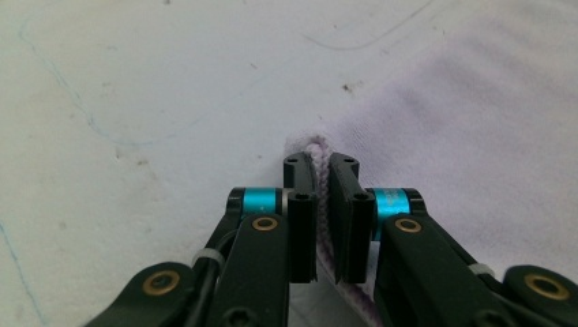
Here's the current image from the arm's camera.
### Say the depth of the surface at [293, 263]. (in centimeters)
8.2 cm.

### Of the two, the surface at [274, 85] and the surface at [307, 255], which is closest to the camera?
The surface at [307, 255].

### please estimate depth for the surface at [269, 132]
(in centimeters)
15.0 cm.

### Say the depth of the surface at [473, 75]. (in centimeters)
16.8 cm.

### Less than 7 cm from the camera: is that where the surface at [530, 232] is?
No.

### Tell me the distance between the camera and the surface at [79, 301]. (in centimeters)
10.9 cm.

